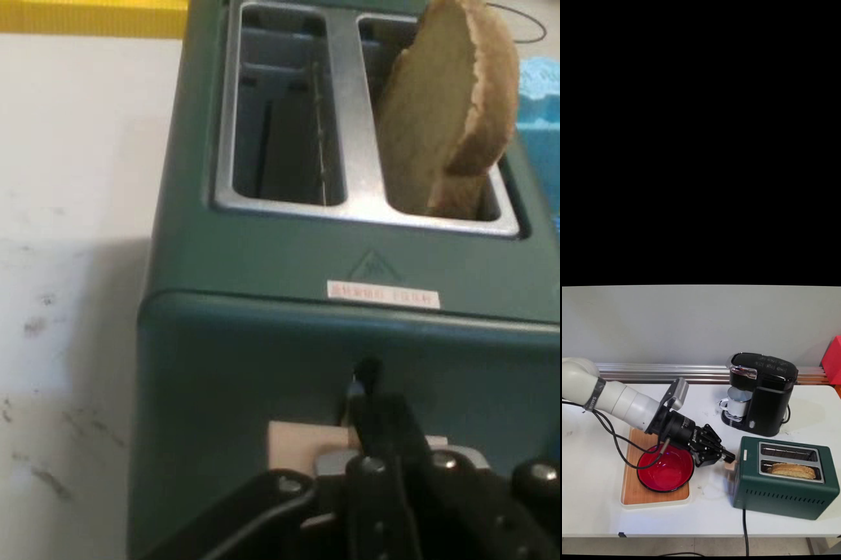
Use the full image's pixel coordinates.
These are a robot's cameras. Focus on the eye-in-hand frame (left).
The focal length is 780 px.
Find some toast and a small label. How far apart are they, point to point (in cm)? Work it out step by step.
Toast: pixel (452, 109), depth ≈ 24.7 cm
Small label: pixel (384, 294), depth ≈ 20.5 cm
Gap in the image plane ≈ 6.6 cm
Depth gap = 24.7 - 20.5 = 4.2 cm
Total distance = √(gap in the image plane² + depth gap²) = √(6.6² + 4.2²) = 7.8 cm
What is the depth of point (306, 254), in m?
0.21
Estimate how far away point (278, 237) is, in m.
0.22
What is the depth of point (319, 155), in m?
0.28
